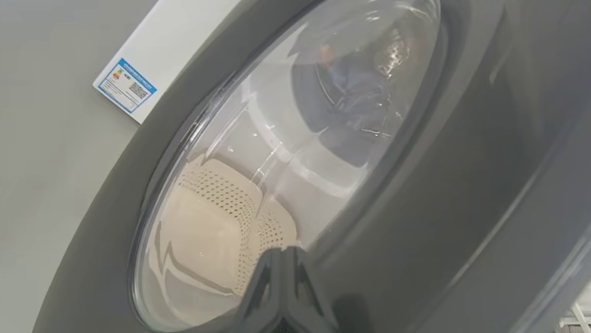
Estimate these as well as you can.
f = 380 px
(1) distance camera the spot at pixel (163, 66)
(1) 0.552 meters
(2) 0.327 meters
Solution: (1)
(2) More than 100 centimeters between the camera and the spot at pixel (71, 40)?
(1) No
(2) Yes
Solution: (1)
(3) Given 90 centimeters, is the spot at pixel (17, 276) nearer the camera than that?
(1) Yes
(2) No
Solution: (1)
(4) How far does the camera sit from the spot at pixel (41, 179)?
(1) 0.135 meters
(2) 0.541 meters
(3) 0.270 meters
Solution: (2)
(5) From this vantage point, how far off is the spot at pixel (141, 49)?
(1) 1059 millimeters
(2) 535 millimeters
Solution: (2)
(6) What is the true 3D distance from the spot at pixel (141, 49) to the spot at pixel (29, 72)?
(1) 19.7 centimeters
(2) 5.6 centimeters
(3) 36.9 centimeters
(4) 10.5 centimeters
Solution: (1)
